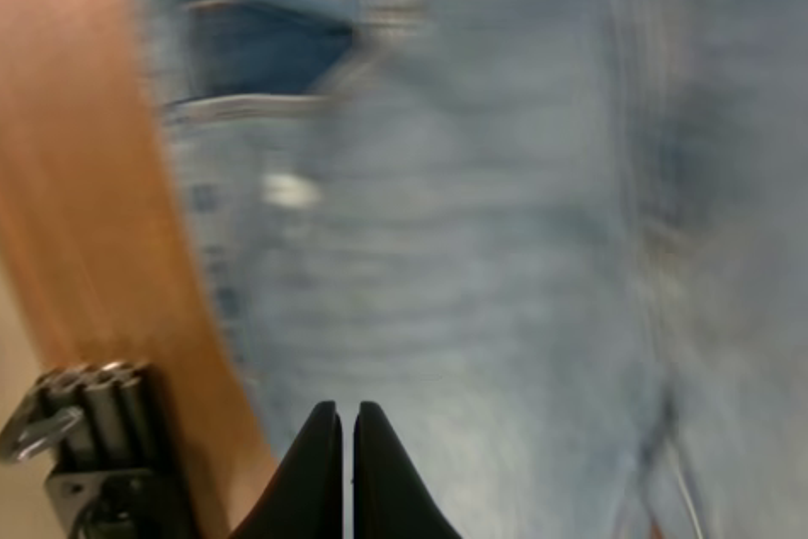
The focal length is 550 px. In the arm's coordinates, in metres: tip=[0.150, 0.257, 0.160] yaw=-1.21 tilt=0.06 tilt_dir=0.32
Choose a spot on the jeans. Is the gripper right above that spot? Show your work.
Jeans: pixel (531, 133)
Spot straight below the gripper: (351, 167)
Gap right in the image: about 0.081 m
Gap up in the image: about 0.016 m
Image right, in the arm's axes = (cos(yaw), sin(yaw)) = (cos(-1.21), sin(-1.21)) = (0.353, -0.936)
Image up, in the arm's axes = (-sin(yaw), cos(yaw)) = (0.936, 0.353)
Move = gap right * image right + gap up * image up = 0.081 * (0.353, -0.936) + 0.016 * (0.936, 0.353) = (0.044, -0.070) m
New position = tip + move = (0.150, 0.257) + (0.044, -0.070) = (0.194, 0.187) m
Length of the move = sqrt(0.044^2 + (-0.070)^2) = 0.083 m
Lined up (within 0.02 m)? 0.083 >= 0.02, so no
